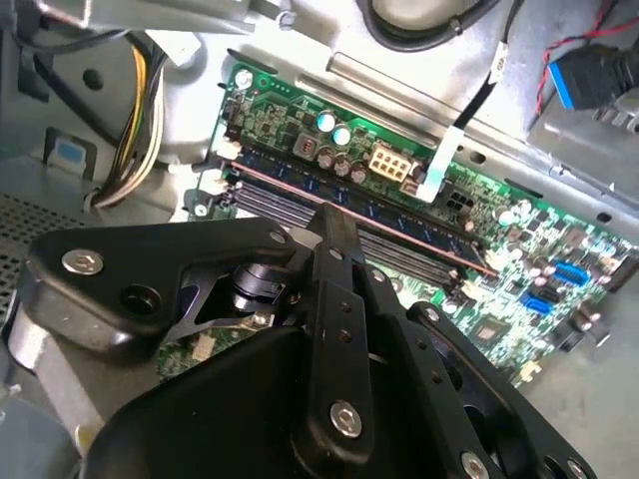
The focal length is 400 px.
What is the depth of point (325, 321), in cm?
8.4
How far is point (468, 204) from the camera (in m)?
0.200
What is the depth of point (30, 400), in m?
0.074
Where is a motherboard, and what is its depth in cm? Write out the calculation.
Location: (520, 271)
Edge pixels: (215, 134), (608, 331)
Apparent span = √((608 - 215)² + (331 - 134)²) = 440 px
True span ≈ 24.8 cm
Distance from the camera = focal length × true span / apparent span = 400 × 24.8 / 440 = 22.5 cm
